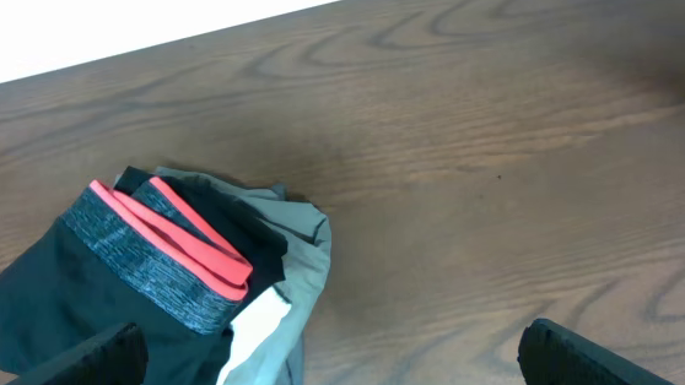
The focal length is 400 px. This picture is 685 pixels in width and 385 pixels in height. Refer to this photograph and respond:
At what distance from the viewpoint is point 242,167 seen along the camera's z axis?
0.542m

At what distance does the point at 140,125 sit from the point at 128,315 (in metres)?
0.350

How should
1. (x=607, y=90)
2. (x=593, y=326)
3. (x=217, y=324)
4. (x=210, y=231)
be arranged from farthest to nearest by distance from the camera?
1. (x=607, y=90)
2. (x=593, y=326)
3. (x=210, y=231)
4. (x=217, y=324)

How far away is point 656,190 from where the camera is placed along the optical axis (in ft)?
1.678

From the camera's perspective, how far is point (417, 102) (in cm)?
57.4

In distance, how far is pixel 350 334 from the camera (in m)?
0.453

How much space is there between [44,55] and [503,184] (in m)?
0.692

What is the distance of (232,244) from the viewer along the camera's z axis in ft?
1.179

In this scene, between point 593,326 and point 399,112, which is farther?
point 399,112

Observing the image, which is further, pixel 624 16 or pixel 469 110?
pixel 624 16

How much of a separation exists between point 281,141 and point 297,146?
0.024 metres

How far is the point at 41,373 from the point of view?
0.213ft

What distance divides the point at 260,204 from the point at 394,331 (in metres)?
0.211

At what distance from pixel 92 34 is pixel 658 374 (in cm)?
84.4

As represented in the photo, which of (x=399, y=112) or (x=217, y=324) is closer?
(x=217, y=324)

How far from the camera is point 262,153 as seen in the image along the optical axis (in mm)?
548

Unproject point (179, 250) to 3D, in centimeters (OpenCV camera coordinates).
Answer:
(-13.6, 4.9, 32.9)

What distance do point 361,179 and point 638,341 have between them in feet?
1.200

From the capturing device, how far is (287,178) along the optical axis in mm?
533

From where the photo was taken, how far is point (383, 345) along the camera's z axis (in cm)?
44.8

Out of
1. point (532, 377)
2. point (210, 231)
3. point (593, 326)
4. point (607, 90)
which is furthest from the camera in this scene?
point (607, 90)

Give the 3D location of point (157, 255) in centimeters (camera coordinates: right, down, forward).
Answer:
(-15.2, 5.2, 32.2)

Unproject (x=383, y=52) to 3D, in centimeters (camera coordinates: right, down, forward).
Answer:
(6.2, -21.3, 61.0)
